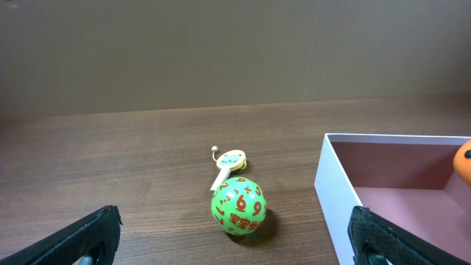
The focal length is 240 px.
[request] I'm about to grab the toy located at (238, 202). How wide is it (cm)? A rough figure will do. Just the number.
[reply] 6
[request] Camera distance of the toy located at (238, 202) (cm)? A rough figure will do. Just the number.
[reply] 26
